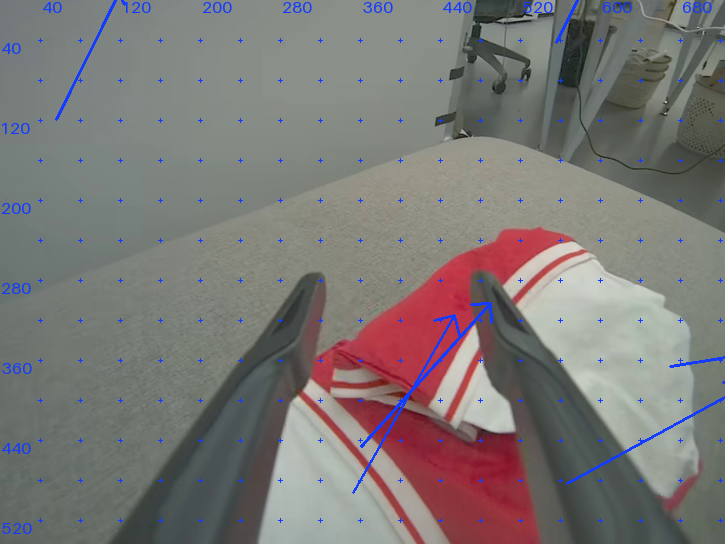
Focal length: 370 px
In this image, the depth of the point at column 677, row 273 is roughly 32.1 cm.
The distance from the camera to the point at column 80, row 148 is 43.9 cm.
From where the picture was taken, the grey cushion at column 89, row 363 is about 23.9 cm away.
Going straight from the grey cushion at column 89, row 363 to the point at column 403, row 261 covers 23.1 cm.
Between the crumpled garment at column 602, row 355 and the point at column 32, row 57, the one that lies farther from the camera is the point at column 32, row 57.
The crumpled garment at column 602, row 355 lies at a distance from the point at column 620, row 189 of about 36.1 cm.
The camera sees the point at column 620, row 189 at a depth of 44.2 cm.
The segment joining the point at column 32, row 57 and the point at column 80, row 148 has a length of 10.1 cm.
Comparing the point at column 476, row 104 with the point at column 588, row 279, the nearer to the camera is the point at column 588, row 279.
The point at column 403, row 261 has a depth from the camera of 31.4 cm.
